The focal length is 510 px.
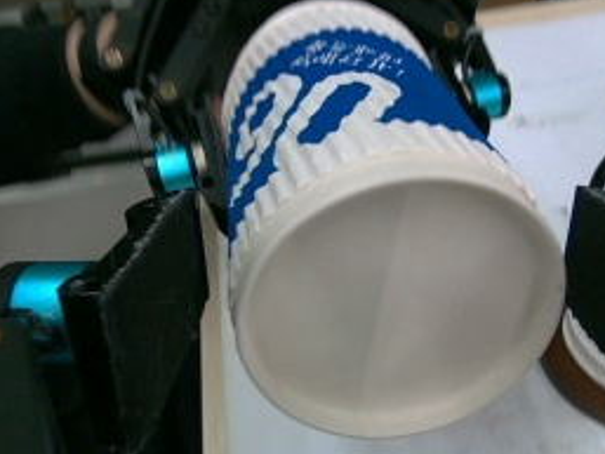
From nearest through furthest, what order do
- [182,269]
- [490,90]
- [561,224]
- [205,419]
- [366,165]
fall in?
[366,165] → [182,269] → [490,90] → [205,419] → [561,224]

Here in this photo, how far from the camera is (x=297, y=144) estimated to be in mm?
84

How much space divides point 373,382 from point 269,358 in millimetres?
20

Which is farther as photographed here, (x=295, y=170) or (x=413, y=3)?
(x=413, y=3)

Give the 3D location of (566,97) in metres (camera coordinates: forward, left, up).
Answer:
(0.476, -0.254, 0.125)

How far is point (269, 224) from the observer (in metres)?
0.077

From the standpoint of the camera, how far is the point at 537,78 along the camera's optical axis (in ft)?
1.653

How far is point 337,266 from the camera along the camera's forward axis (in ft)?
0.267

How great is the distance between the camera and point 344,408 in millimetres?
94

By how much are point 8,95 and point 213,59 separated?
193 millimetres

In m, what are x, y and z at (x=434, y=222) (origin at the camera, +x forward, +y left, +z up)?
(0.079, -0.021, 0.001)

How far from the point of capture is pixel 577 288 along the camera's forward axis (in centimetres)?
9.6

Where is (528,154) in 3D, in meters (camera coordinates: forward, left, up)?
(0.422, -0.192, 0.062)

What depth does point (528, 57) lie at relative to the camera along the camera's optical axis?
1.758ft

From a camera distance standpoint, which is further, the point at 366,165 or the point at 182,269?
the point at 182,269

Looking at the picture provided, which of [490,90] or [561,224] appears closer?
[490,90]

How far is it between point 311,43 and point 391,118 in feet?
0.111

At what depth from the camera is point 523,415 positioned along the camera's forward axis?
0.266 meters

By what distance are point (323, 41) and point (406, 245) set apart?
50 millimetres

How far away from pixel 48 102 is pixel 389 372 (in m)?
0.280

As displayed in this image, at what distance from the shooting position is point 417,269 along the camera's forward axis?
0.274ft

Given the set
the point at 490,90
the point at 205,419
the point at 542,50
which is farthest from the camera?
the point at 542,50

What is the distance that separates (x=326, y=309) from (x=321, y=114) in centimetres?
3.3
